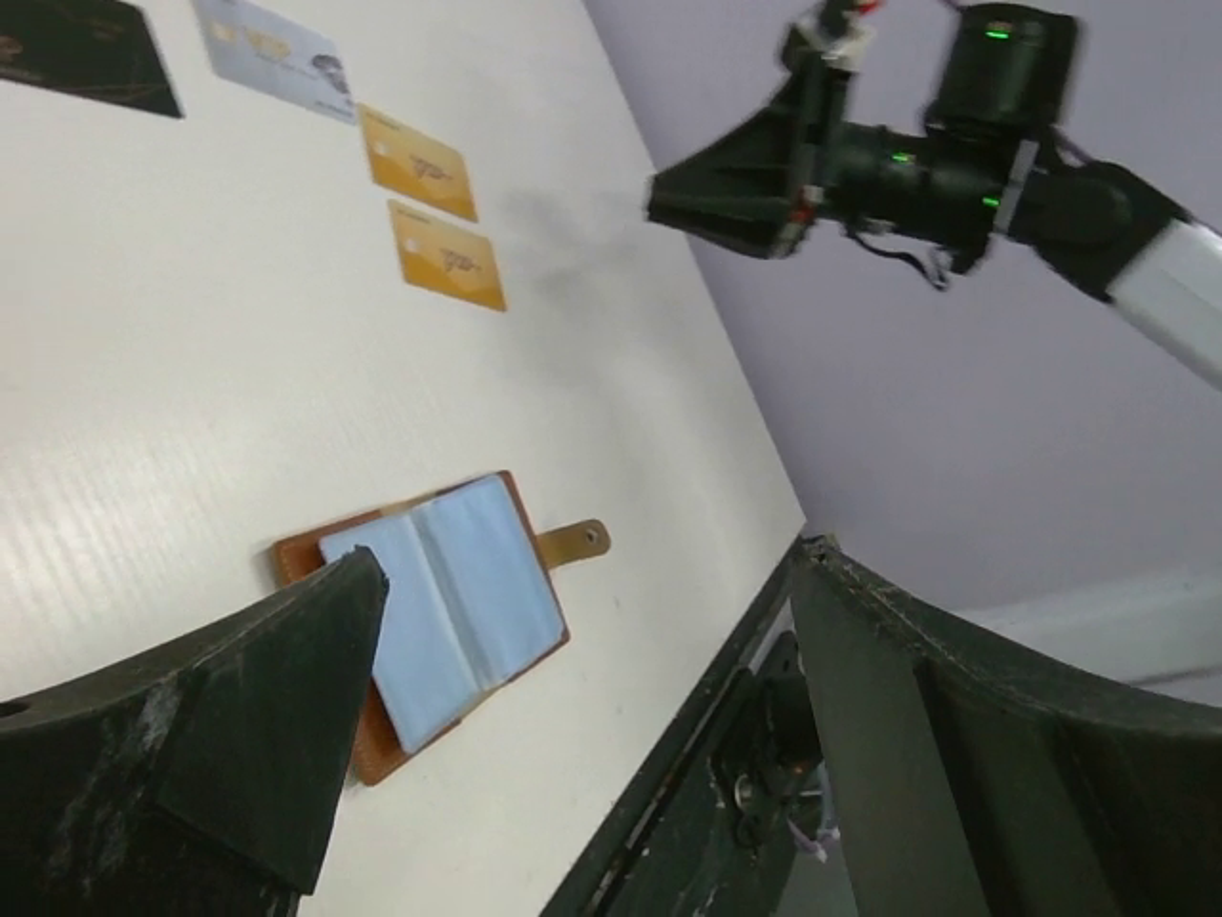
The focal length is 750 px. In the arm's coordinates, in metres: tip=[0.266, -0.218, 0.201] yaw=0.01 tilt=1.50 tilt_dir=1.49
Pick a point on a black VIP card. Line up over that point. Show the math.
Black VIP card: pixel (86, 48)
Going straight down, the gripper lands at: (154, 717)
Gap right in the image ~ -0.112 m
Gap up in the image ~ 0.243 m
Image right, in the arm's axes = (cos(yaw), sin(yaw)) = (cos(0.01), sin(0.01)) = (1.000, 0.010)
Image up, in the arm's axes = (-sin(yaw), cos(yaw)) = (-0.010, 1.000)
Move = gap right * image right + gap up * image up = -0.112 * (1.000, 0.010) + 0.243 * (-0.010, 1.000) = (-0.114, 0.242) m
Goal = tip + move = (0.266, -0.218) + (-0.114, 0.242) = (0.152, 0.024) m
Length of the move = sqrt((-0.114)**2 + 0.242**2) = 0.268 m
Lined up already (within 0.02 m)? 0.268 >= 0.02, so no
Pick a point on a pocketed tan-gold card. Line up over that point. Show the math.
Pocketed tan-gold card: pixel (447, 258)
Going straight down, the gripper lands at: (154, 717)
Gap right in the image ~ 0.077 m
Gap up in the image ~ 0.289 m
Image right, in the arm's axes = (cos(yaw), sin(yaw)) = (cos(0.01), sin(0.01)) = (1.000, 0.010)
Image up, in the arm's axes = (-sin(yaw), cos(yaw)) = (-0.010, 1.000)
Move = gap right * image right + gap up * image up = 0.077 * (1.000, 0.010) + 0.289 * (-0.010, 1.000) = (0.074, 0.290) m
Goal = tip + move = (0.266, -0.218) + (0.074, 0.290) = (0.340, 0.072) m
Length of the move = sqrt(0.074**2 + 0.290**2) = 0.299 m
Lined up already (within 0.02 m)? 0.299 >= 0.02, so no
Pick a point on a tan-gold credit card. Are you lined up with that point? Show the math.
Tan-gold credit card: pixel (413, 163)
Going straight down, the gripper lands at: (154, 717)
Gap right in the image ~ 0.038 m
Gap up in the image ~ 0.340 m
Image right, in the arm's axes = (cos(yaw), sin(yaw)) = (cos(0.01), sin(0.01)) = (1.000, 0.010)
Image up, in the arm's axes = (-sin(yaw), cos(yaw)) = (-0.010, 1.000)
Move = gap right * image right + gap up * image up = 0.038 * (1.000, 0.010) + 0.340 * (-0.010, 1.000) = (0.035, 0.340) m
Goal = tip + move = (0.266, -0.218) + (0.035, 0.340) = (0.301, 0.122) m
Length of the move = sqrt(0.035**2 + 0.340**2) = 0.342 m
Lined up (within 0.02 m)? 0.342 >= 0.02, so no
